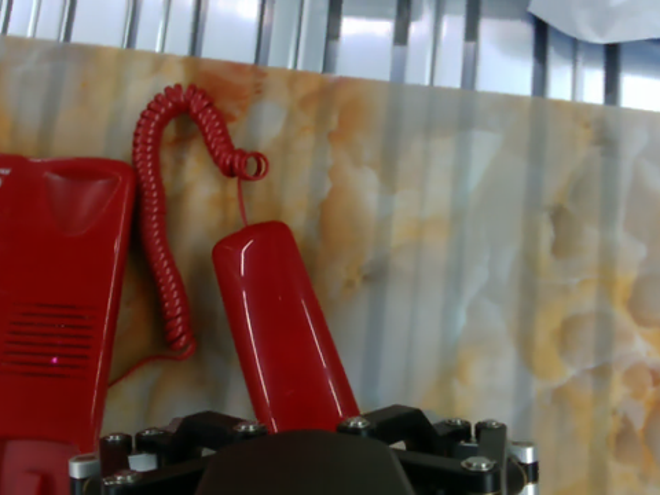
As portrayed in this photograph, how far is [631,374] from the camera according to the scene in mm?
330

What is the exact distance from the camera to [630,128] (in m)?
0.352

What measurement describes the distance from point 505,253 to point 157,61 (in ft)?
0.744

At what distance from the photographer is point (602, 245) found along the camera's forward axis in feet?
1.118

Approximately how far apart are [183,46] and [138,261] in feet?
0.428

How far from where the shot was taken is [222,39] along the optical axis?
0.365m

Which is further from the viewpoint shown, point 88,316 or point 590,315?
point 590,315

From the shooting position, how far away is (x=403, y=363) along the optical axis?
0.332m

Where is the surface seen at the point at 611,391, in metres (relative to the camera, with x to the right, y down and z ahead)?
(0.146, 0.075, 0.329)

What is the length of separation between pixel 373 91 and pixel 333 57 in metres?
0.031

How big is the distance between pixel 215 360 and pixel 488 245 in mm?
161

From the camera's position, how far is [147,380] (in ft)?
1.087

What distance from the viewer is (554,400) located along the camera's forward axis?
0.328 metres

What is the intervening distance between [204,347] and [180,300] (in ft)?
0.096

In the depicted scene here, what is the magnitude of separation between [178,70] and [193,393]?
0.185 meters

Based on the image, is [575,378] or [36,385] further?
[575,378]

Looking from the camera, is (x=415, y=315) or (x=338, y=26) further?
(x=338, y=26)

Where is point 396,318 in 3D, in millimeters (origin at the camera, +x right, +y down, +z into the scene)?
(36, 38, 336)

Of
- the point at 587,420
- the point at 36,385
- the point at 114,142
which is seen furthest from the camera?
the point at 114,142

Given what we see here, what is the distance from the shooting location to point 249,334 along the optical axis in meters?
0.305

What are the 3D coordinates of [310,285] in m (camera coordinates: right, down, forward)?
(-0.010, 0.019, 0.316)

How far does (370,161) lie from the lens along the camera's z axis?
35.0 cm

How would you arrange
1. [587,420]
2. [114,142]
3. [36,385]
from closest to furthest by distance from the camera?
[36,385] → [587,420] → [114,142]
